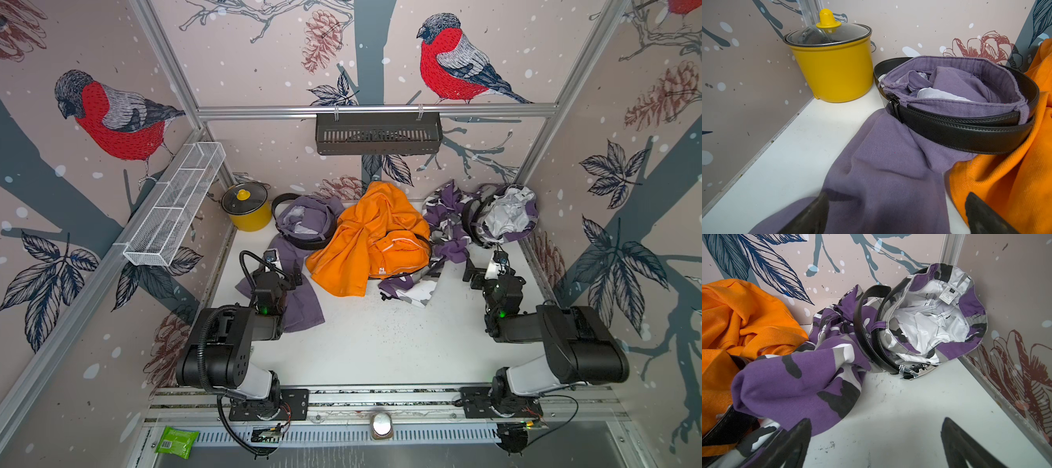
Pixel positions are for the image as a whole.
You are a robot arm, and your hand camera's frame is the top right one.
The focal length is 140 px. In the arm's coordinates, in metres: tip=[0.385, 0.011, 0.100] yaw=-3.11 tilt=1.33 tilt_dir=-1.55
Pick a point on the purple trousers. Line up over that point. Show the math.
Purple trousers: at (892, 160)
Going straight down, the gripper lands at: (895, 225)
Offset right in the image ≈ -0.005 m
Offset up in the image ≈ 0.066 m
Image right, in the arm's axes = (cos(yaw), sin(yaw)) = (cos(-3.11), sin(-3.11)) = (-1.000, -0.032)
Image up, in the arm's axes = (-sin(yaw), cos(yaw)) = (0.032, -1.000)
Move = offset right * image right + offset up * image up = -0.005 * (-1.000, -0.032) + 0.066 * (0.032, -1.000) = (0.007, -0.066) m
Goal = tip + move = (0.385, 0.011) + (0.007, -0.066) = (0.392, -0.055) m
Distance to move = sqrt(0.007^2 + (-0.066)^2) = 0.066 m
Lined up to begin with (within 0.02 m)? 0.066 >= 0.02, so no
